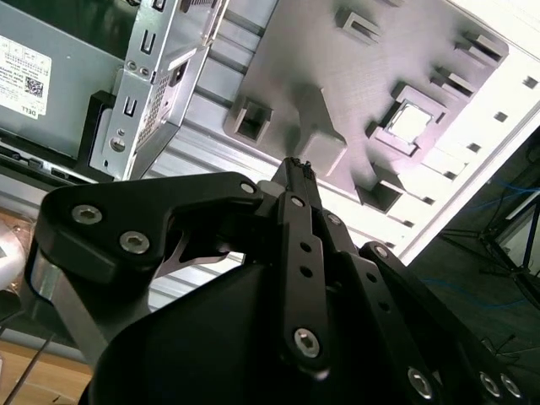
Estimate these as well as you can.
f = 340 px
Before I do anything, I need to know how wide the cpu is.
About 1.4 in
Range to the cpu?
About 13.6 in
